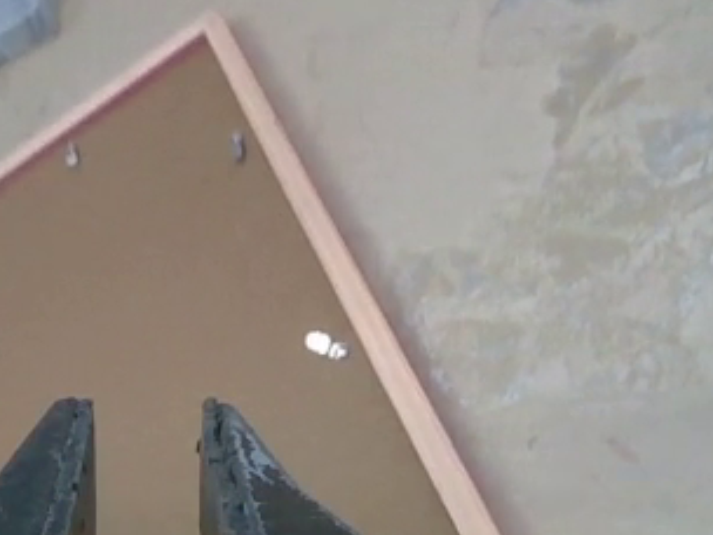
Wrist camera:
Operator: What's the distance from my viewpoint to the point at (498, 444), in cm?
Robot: Roughly 47.0 cm.
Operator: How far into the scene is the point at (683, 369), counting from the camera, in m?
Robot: Depth: 0.455 m.
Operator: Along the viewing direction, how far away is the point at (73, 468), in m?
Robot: 0.108 m.
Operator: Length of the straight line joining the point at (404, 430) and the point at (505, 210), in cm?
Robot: 12.4 cm or so.
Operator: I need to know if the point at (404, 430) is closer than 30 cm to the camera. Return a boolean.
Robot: False
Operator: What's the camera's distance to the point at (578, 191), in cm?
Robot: About 51.4 cm.
